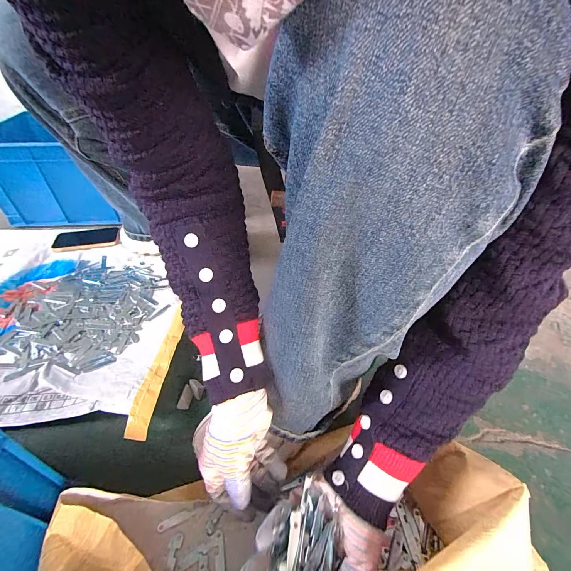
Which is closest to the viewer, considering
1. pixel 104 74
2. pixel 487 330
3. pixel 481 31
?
pixel 481 31

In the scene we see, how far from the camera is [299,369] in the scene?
232mm

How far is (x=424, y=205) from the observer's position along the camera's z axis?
0.126 meters

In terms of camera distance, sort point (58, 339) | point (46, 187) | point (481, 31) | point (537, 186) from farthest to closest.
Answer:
point (46, 187) → point (58, 339) → point (537, 186) → point (481, 31)

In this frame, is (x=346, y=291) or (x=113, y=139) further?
(x=113, y=139)

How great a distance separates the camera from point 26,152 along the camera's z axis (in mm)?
681

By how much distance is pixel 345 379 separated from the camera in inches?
12.73

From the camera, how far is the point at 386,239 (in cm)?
14.2

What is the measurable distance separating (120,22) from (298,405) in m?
0.297

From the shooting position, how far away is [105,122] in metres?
0.215

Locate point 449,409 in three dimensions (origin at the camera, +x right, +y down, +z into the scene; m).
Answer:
(0.136, 0.103, 0.251)

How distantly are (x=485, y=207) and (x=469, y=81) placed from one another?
0.051 metres

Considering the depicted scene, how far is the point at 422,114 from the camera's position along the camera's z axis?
0.106 metres

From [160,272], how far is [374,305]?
600mm

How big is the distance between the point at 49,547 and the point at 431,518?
0.393 m

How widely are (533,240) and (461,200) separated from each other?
0.233 feet

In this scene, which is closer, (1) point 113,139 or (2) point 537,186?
(2) point 537,186

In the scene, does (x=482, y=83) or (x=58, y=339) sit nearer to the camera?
(x=482, y=83)

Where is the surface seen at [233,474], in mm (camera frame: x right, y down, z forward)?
(-45, 165, 263)

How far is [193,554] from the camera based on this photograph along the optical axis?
1.090ft

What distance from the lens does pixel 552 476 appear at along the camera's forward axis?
384mm

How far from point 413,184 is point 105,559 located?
412 mm

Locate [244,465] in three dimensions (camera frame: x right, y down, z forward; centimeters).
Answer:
(-3.6, 15.7, 26.4)
